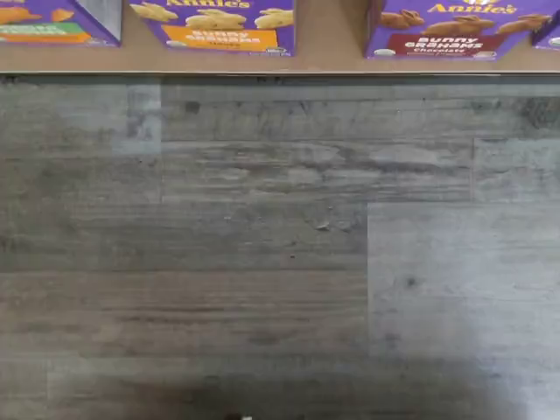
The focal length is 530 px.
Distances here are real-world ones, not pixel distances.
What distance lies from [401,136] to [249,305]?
272 millimetres

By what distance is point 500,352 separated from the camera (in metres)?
0.629

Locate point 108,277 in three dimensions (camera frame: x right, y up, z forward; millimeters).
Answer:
(-217, -70, 640)

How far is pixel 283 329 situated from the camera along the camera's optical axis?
635 millimetres

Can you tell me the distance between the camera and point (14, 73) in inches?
22.80

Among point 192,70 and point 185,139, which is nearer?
point 192,70

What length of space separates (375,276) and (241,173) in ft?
0.667

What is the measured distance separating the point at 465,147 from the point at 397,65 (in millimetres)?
139

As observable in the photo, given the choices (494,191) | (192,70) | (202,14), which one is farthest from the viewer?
(494,191)

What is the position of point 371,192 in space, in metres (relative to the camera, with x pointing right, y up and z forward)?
(0.101, 0.033, 0.632)

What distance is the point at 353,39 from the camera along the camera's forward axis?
56.3 cm

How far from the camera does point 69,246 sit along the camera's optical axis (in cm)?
64.1

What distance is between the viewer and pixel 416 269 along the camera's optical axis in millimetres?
631

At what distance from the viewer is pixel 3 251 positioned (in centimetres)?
64.3

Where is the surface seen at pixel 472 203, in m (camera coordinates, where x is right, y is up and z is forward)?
(0.220, 0.019, 0.629)

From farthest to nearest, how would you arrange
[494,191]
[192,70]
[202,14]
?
[494,191] > [192,70] > [202,14]

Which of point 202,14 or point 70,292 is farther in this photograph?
point 70,292

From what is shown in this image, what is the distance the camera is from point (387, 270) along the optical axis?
63.2 centimetres

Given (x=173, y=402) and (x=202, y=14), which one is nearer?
(x=202, y=14)

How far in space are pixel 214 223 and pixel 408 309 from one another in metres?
0.254

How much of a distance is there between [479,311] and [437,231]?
10.6cm

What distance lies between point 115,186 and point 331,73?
290 mm

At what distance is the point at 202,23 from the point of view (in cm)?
46.8
